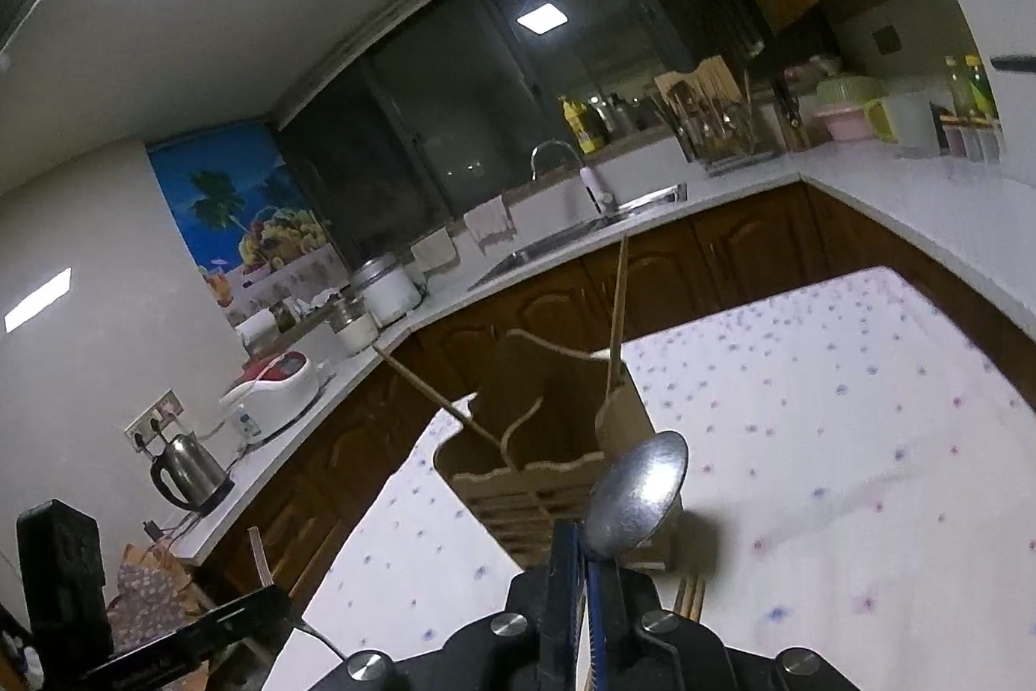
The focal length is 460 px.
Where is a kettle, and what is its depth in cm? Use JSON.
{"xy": [193, 468], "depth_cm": 91.3}
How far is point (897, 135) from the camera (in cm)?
71.7
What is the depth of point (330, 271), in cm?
213.5
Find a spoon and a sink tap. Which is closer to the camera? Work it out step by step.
Spoon: pixel (637, 492), depth: about 10.9 cm
Sink tap: pixel (587, 174), depth: about 155.7 cm
Depths: 10.9 < 155.7
Answer: spoon
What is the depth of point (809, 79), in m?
1.225
